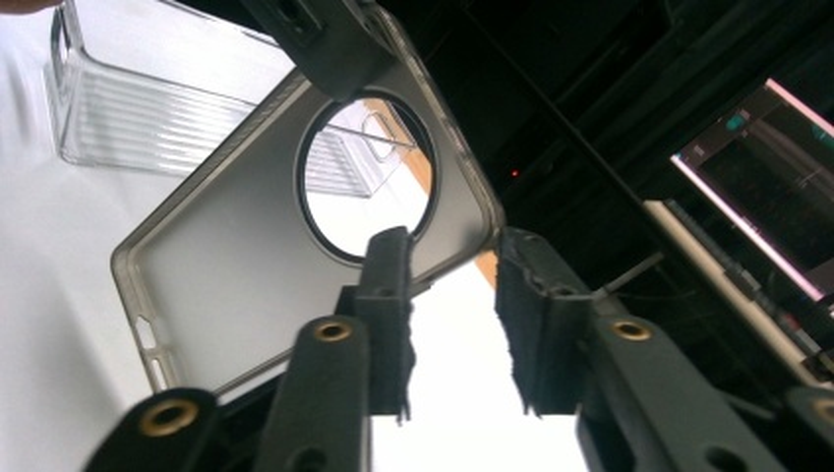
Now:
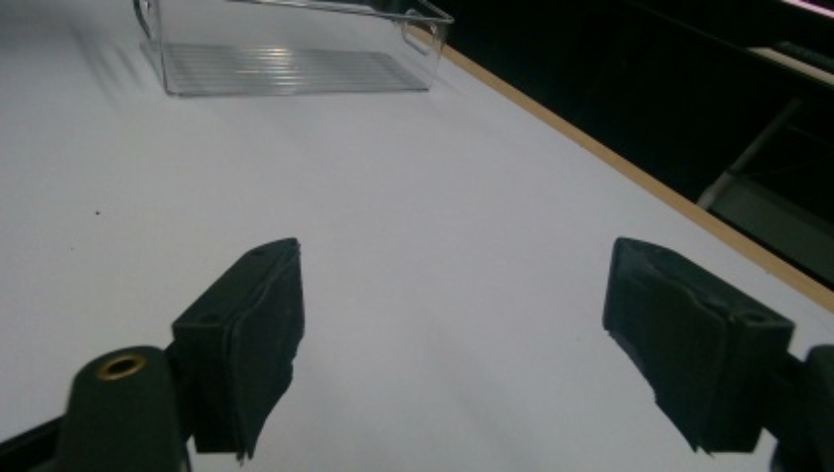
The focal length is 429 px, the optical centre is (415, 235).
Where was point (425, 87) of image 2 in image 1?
[368, 194]
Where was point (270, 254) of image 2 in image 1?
on the gripper
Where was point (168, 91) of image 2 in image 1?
[62, 151]
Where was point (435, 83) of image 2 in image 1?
[379, 187]
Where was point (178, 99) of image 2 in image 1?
[73, 164]
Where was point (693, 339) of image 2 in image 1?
on the gripper
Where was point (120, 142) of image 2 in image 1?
out of view
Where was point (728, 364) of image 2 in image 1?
on the gripper
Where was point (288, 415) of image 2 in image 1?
out of view
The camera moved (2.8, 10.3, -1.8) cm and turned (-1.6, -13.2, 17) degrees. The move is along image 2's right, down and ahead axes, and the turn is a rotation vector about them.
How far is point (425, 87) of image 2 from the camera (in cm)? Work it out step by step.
In image 1: (368, 194)
Lens distortion: small
Without the rotation = (368, 194) rotated by (1.6, 13.2, -17) degrees = (454, 183)
Shift in y = 183 - 87 = 96 px
Pixels from centre = 183 - 235 = -52 px
Depth = (focal length * move down - pixels from centre * move ahead) / shift = (429 * 10.3 - (-52) * (-1.8)) / 96 = (4418.7 - 93.6) / 96 = 4325.1 / 96 = 45.1 cm
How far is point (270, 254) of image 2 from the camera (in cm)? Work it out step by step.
In image 1: it moves with the camera, so can't triangulate
Depth: about 8.7 cm
